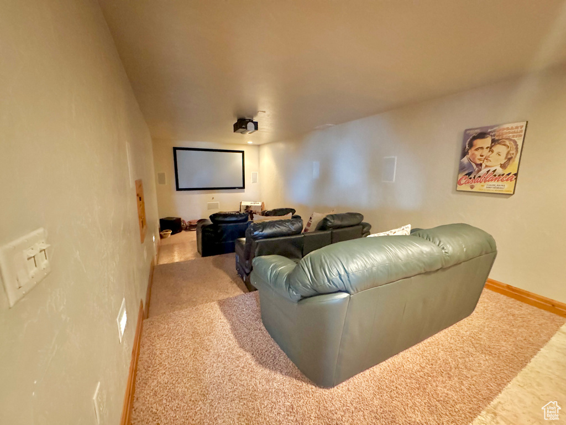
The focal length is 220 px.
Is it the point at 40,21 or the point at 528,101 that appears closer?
the point at 40,21

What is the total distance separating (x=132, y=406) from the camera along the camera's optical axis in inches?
49.1

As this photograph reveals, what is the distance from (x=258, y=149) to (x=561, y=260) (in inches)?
263

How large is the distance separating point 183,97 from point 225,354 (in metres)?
2.79

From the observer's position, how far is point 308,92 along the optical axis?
255 centimetres

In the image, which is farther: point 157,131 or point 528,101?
point 157,131

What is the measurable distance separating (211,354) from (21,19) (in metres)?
1.85

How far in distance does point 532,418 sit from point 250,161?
23.0 ft

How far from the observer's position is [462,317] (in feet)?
6.52

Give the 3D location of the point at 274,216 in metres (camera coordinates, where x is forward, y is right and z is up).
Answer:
(3.65, -0.13, -0.06)

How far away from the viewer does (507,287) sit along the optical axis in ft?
8.04

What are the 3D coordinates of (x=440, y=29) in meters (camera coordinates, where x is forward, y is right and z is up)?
(1.49, 1.06, 1.23)

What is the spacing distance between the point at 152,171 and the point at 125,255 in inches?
154

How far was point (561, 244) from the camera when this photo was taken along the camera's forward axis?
2.08 metres

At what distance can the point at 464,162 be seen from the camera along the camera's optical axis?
8.54 ft

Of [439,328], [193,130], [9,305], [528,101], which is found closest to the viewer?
[9,305]

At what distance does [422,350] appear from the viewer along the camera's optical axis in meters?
1.67

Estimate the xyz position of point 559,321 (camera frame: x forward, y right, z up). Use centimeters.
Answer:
(203, 253, -99)

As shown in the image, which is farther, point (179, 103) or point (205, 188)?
point (205, 188)

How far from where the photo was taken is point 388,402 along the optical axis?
1.30 meters

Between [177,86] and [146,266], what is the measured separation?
202cm

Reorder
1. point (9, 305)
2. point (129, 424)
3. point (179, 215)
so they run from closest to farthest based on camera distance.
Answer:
point (9, 305) < point (129, 424) < point (179, 215)

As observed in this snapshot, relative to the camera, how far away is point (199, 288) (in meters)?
2.73
